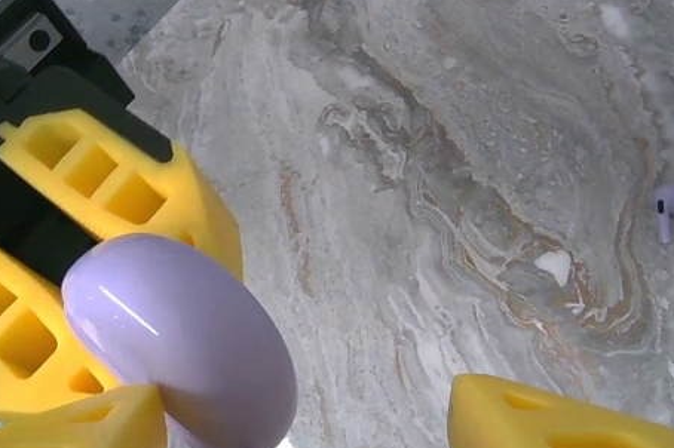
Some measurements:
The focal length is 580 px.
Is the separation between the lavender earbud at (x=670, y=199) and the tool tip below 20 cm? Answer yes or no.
no
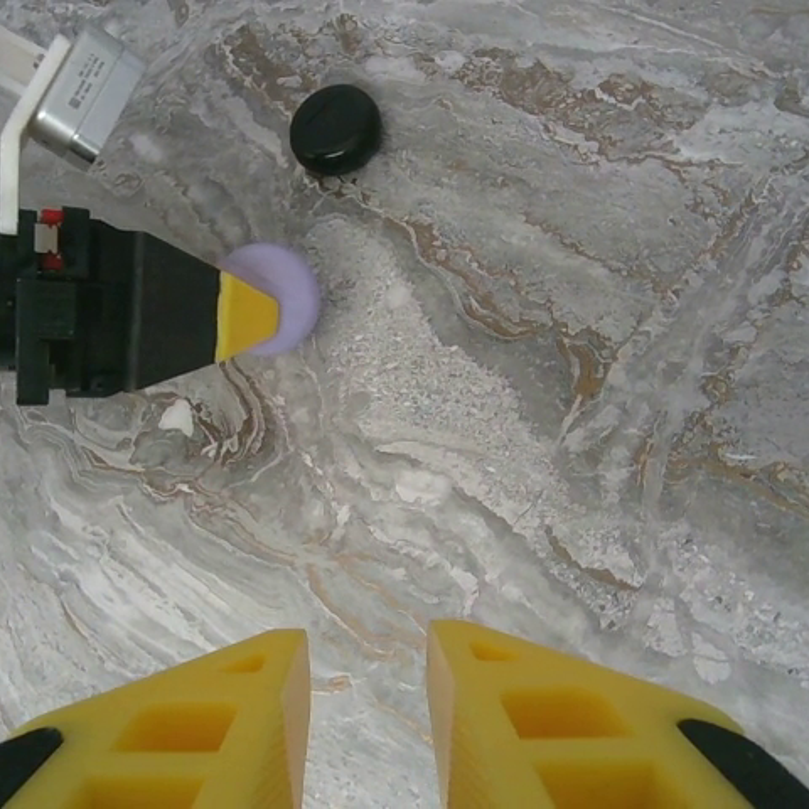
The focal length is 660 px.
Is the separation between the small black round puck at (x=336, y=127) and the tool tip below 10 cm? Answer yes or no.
no
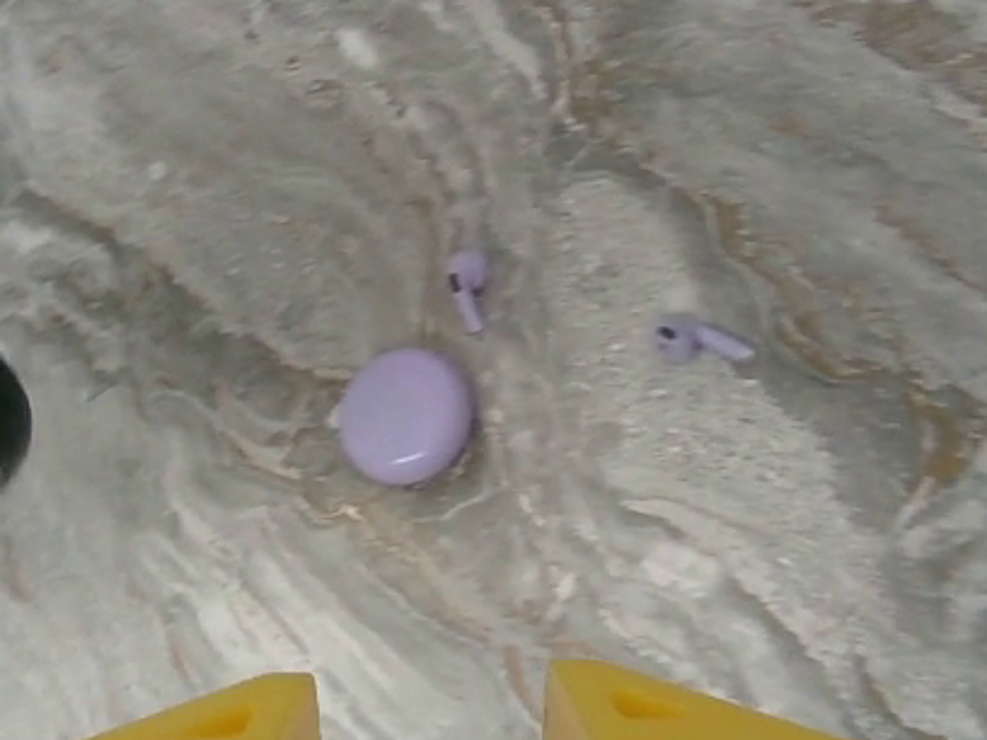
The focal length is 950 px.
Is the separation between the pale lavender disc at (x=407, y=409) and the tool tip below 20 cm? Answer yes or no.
no
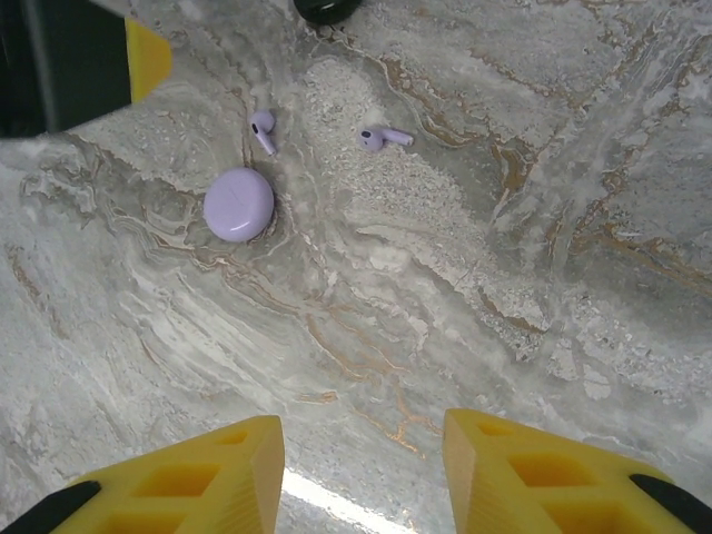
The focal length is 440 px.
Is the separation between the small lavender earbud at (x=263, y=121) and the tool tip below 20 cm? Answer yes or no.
no
